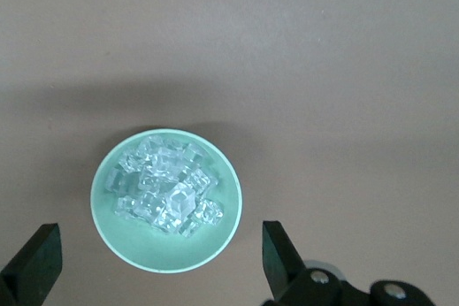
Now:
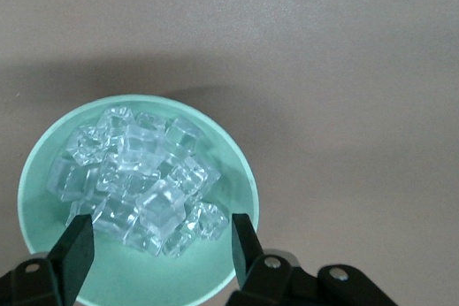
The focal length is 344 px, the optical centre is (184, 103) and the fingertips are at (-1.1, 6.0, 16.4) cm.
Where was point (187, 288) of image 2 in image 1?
[195, 255]
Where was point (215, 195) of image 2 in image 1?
[214, 195]
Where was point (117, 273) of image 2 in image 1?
[148, 245]
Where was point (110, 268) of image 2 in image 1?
[144, 242]
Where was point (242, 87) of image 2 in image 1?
[233, 123]
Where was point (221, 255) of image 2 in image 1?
[218, 234]
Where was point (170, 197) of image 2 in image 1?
[186, 194]
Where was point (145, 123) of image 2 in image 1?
[170, 146]
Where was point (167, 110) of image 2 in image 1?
[184, 138]
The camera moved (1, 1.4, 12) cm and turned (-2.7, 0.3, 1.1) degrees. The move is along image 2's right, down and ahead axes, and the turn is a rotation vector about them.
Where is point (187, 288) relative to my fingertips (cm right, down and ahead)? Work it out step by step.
In image 1: (195, 255)
Lens distortion: small
With the camera's turn undone = (195, 255) rotated by (2.7, -0.3, -1.1) degrees = (196, 236)
Shift in y = 236 - 288 = -52 px
Pixels from centre = 236 - 103 = 133 px
Depth = (focal length * move down - pixels from centre * move ahead) / shift = (344 * 1.4 - 133 * 12) / (-52) = (481.6 - 1596) / (-52) = -1114.4 / (-52) = 21.4 cm
Right of the camera = (x - centre x) * depth / focal length = (187 - 184) * 21.4 / 344 = 0.2 cm
Down from the camera = (y - centre y) * depth / focal length = (288 - 103) * 21.4 / 344 = 11.5 cm
Offset = (right, down, depth) - fingertips = (0.2, 11.5, 21.4) - (-1.1, 6.0, 16.4) = (1.3, 5.5, 5.0) cm
Between the fingers? no
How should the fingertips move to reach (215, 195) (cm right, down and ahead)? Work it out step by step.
In image 1: (214, 195)
Lens distortion: small
With the camera's turn undone = (214, 195) rotated by (2.7, -0.3, -1.1) degrees = (213, 177)
Shift in y = 177 - 195 = -18 px
Pixels from centre = 177 - 103 = 74 px
Depth = (focal length * move down - pixels from centre * move ahead) / shift = (344 * 1.4 - 74 * 12) / (-18) = (481.6 - 888) / (-18) = -406.4 / (-18) = 22.6 cm
Right of the camera = (x - centre x) * depth / focal length = (215 - 184) * 22.6 / 344 = 2.0 cm
Down from the camera = (y - centre y) * depth / focal length = (195 - 103) * 22.6 / 344 = 6.0 cm
Offset = (right, down, depth) - fingertips = (2.0, 6.0, 22.6) - (-1.1, 6.0, 16.4) = (3.1, 0.0, 6.2) cm
Between the fingers? no
